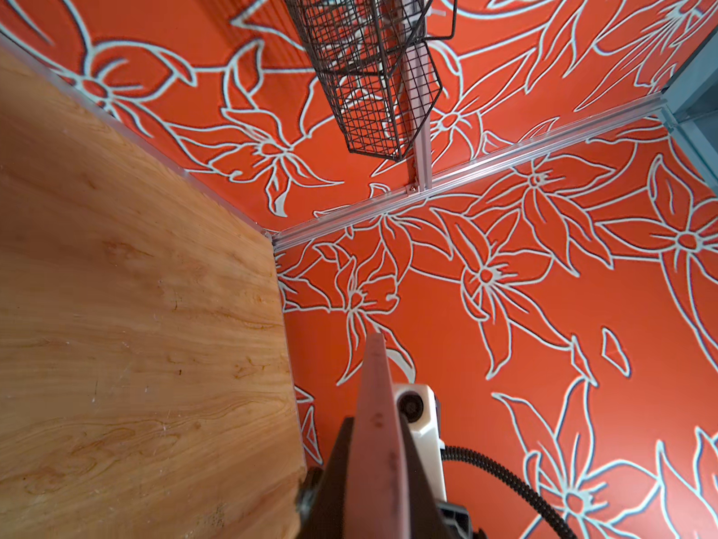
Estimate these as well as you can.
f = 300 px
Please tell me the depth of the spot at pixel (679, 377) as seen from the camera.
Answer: roughly 539 millimeters
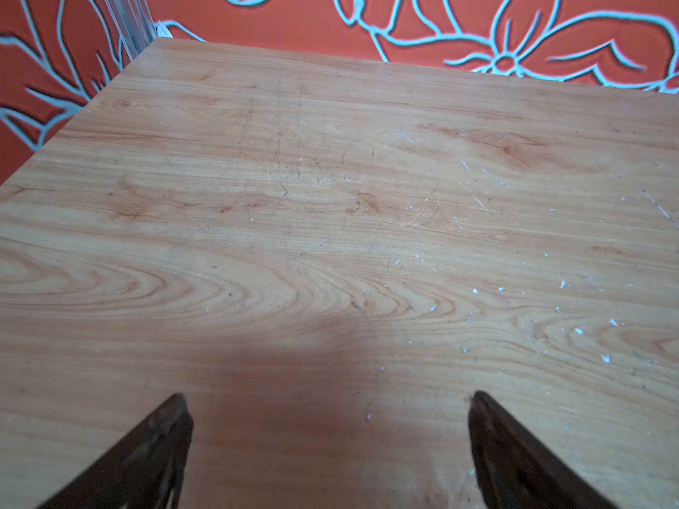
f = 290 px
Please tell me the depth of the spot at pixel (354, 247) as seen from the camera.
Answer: roughly 209 millimeters
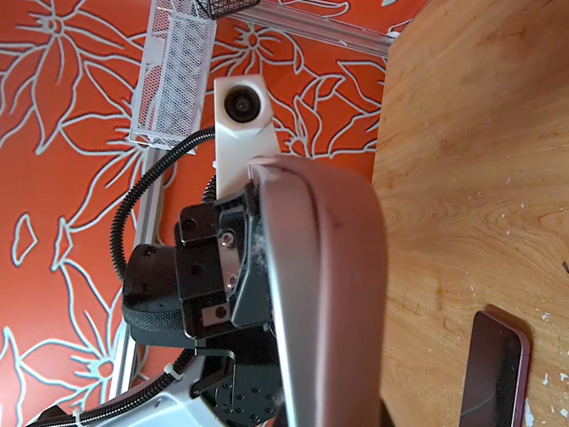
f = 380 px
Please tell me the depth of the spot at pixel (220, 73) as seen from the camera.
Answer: roughly 793 millimeters
